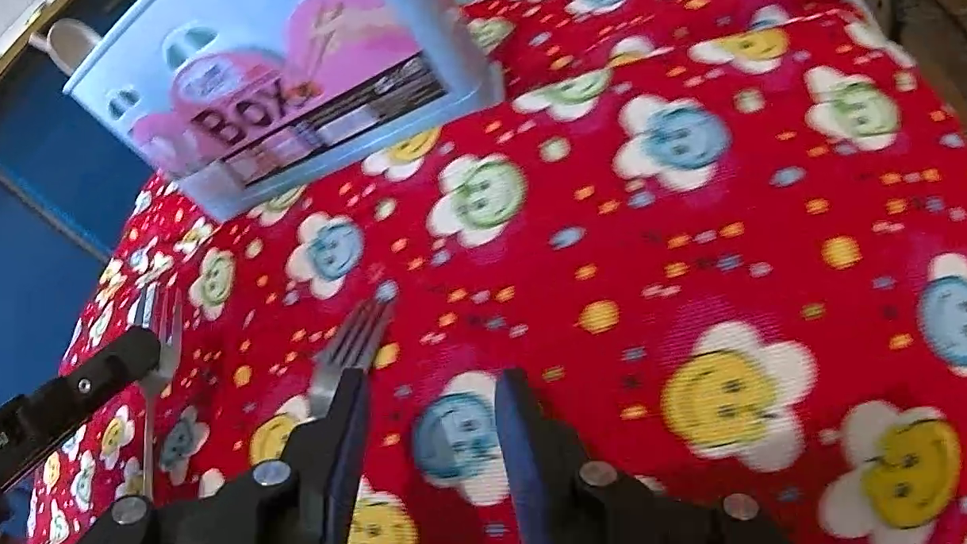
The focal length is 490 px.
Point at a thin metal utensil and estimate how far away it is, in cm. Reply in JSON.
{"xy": [354, 347], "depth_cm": 17.4}
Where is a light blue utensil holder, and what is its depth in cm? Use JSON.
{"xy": [212, 3], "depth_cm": 16.0}
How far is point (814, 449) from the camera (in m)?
0.079
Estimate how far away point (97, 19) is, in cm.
53.9
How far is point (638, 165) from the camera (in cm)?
15.1
